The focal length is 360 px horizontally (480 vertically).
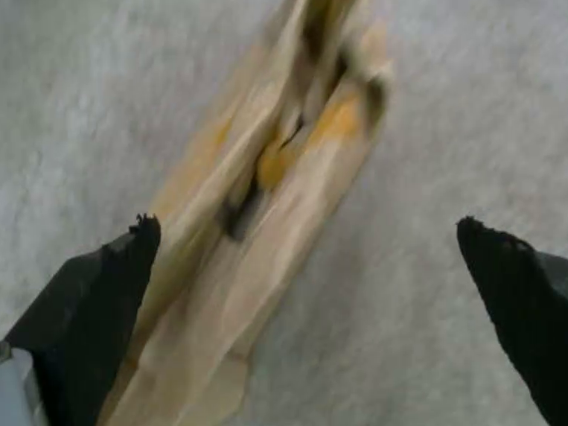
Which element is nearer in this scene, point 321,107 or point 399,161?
point 321,107

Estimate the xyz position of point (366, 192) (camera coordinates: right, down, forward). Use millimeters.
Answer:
(42, -8, 185)

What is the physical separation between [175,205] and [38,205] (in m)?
0.083

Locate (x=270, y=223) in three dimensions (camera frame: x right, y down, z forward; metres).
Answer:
(-0.005, 0.003, 0.130)

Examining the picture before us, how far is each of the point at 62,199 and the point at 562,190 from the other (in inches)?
10.08

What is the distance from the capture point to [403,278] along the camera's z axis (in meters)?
0.178

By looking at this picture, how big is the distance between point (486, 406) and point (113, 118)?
8.44 inches

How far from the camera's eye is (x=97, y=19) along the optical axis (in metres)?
0.195

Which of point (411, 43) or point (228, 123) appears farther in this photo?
point (411, 43)

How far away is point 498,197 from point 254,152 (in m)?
0.128

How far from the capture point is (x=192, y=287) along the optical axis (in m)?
0.156

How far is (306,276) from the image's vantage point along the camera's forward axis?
17.7 cm

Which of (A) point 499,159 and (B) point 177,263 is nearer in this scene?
(B) point 177,263

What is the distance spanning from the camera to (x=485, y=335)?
0.575ft

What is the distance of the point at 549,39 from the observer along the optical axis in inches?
7.88

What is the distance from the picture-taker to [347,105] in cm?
13.5

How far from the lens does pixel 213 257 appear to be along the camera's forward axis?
15.7 cm

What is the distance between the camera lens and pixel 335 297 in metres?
0.176

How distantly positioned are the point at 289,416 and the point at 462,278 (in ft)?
0.325

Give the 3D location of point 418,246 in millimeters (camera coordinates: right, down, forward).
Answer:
(67, 13, 181)

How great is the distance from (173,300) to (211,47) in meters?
0.103
